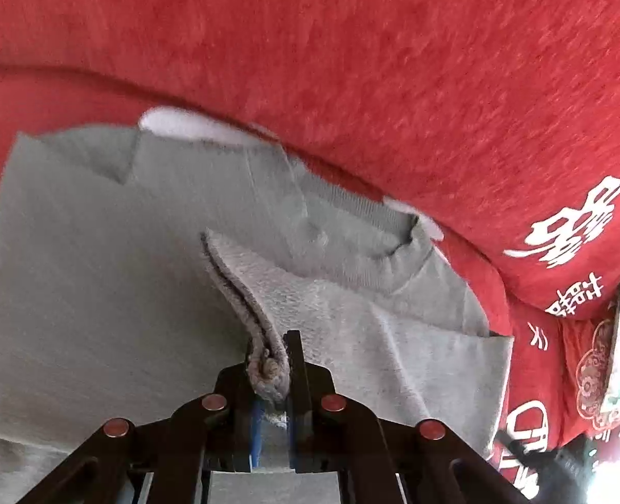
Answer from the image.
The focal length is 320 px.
Input: I want to know how far the spot at (254, 134) is from the camera. Answer in a sentence.
Output: The spot at (254, 134) lies at roughly 22.2 centimetres from the camera.
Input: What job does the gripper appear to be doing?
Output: Folding a grey top.
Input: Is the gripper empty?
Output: No, it has fabric pinched between its jaws.
Input: What is the distance between the small grey sweater near (109, 298) and the point near (324, 36), measured point to point? Answer in a sentence.
Output: Measured in 3D, the distance from the small grey sweater near (109, 298) to the point near (324, 36) is 17.2 centimetres.
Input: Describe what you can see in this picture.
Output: A black gripper is pinching a fold of a grey long-sleeved top that is lying on red fabric. More red fabric with white characters and patterns is visible along the top and right side.
